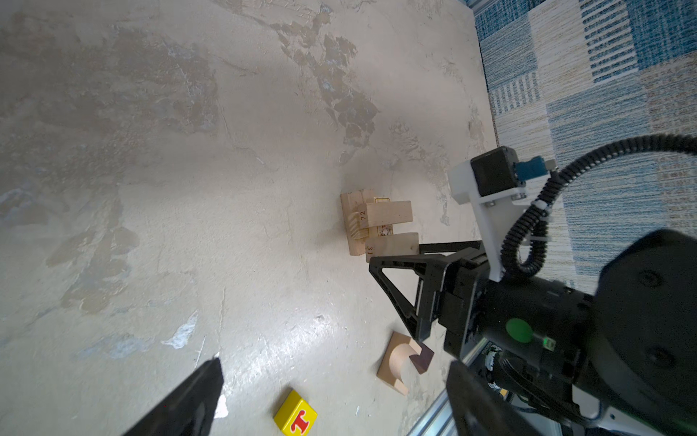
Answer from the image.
### With a left-right mirroring error, which side of the gripper would the wood block tower seen at [371, 219] show up on in the camera image, left or right? Answer in JSON.
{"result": "left"}

### From the camera's view, is it false that the pale arch seen at [396, 360] is to the right of the gripper? Answer in JSON.
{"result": "no"}

